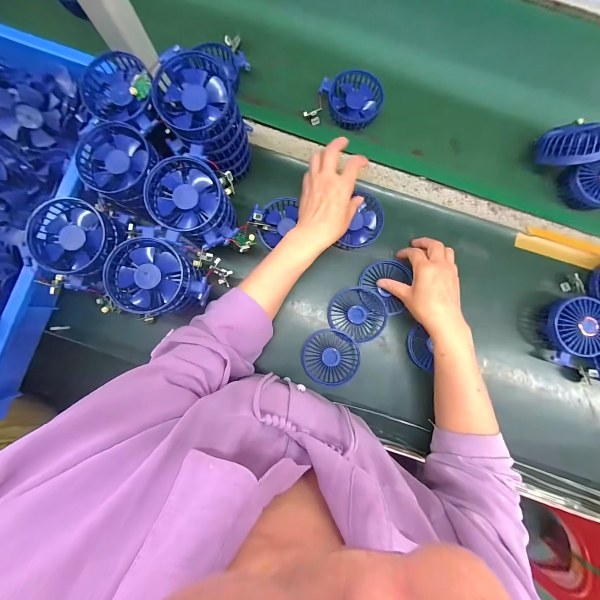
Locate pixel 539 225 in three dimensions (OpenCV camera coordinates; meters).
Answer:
(0.392, -0.122, 0.448)

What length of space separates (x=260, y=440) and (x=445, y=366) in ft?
0.863

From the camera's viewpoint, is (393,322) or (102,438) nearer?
(102,438)

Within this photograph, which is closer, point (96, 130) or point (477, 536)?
point (477, 536)

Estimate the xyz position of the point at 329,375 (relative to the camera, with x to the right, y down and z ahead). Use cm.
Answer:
(4.7, 12.0, 43.8)

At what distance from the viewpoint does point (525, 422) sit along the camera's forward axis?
0.431 meters

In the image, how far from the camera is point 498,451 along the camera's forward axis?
0.344 metres

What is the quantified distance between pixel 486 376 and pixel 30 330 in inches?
27.71

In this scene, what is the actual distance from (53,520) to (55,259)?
302 millimetres

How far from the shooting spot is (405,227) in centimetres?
44.8

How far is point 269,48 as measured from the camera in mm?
475

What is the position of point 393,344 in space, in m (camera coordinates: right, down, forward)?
(0.151, 0.071, 0.441)

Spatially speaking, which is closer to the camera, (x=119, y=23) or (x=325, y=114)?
(x=119, y=23)

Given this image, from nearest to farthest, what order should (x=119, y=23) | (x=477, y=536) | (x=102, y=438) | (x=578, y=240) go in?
(x=102, y=438) < (x=477, y=536) < (x=119, y=23) < (x=578, y=240)

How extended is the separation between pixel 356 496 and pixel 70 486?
0.178m

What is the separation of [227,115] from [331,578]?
0.460 meters

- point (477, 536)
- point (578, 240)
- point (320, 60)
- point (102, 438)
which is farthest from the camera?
point (320, 60)

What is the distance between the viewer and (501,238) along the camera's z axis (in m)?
0.444

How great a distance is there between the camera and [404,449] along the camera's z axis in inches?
16.55

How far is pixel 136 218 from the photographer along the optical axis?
1.342 ft

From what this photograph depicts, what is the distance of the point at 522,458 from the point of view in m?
0.427

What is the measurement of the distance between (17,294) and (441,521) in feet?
1.839

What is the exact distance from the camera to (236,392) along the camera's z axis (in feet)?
0.931
